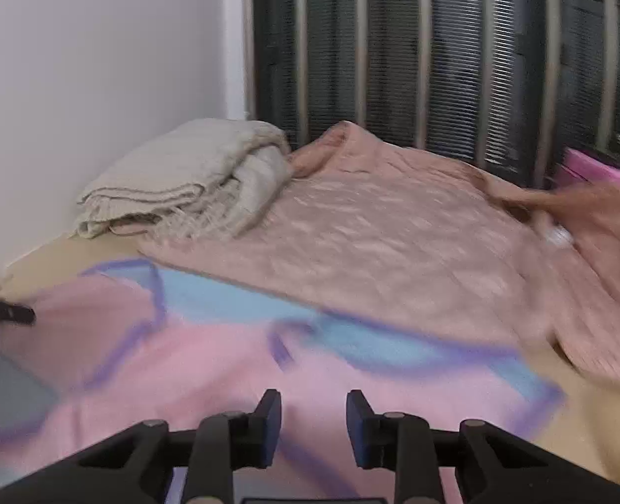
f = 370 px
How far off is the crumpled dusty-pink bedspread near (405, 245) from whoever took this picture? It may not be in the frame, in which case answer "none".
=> 43.1 centimetres
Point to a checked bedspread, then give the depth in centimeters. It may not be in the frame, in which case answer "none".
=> none
